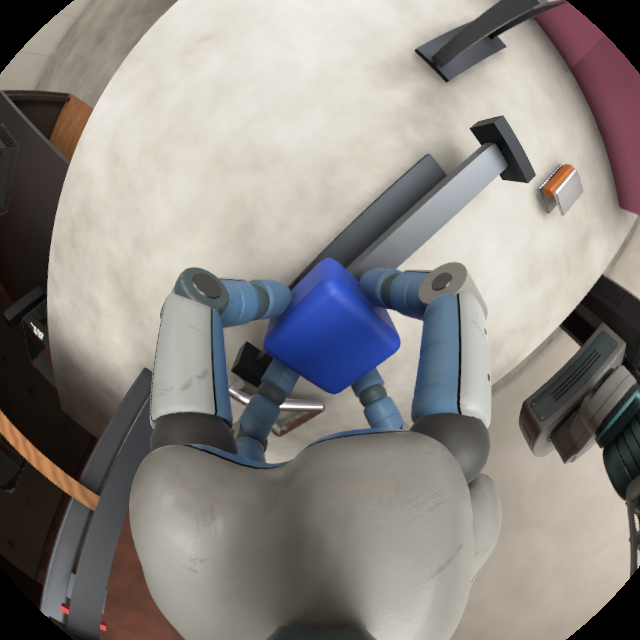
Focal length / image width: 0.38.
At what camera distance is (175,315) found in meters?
0.065

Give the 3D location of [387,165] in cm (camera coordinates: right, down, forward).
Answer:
(5.4, -12.4, 16.3)

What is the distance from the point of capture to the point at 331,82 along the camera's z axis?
0.125 m

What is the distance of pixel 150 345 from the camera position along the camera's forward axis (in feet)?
0.843

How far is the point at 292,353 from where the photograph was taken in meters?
0.130

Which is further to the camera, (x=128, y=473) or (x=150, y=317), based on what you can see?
(x=150, y=317)

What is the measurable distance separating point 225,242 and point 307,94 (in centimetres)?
14.5

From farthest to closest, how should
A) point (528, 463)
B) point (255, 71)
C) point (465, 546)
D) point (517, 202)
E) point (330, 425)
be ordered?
point (528, 463)
point (330, 425)
point (517, 202)
point (255, 71)
point (465, 546)

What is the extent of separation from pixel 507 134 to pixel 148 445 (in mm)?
292

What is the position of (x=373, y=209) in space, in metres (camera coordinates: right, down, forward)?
(0.042, -0.088, 0.176)

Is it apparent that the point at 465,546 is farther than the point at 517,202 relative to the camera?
No

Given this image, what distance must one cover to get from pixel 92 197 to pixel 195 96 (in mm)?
156

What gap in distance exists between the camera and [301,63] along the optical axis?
0.115m

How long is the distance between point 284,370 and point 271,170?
6.00 inches

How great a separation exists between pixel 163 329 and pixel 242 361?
4.96 inches

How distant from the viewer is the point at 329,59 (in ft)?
0.370

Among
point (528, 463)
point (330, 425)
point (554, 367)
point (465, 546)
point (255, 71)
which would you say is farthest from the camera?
point (554, 367)

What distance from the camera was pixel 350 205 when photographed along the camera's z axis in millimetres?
182

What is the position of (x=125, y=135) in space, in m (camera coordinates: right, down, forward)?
(-0.186, -0.177, 0.130)

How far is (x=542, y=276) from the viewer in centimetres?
20.8

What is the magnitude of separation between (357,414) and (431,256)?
0.228 meters

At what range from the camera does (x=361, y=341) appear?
12.6cm

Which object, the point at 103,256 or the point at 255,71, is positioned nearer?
the point at 255,71
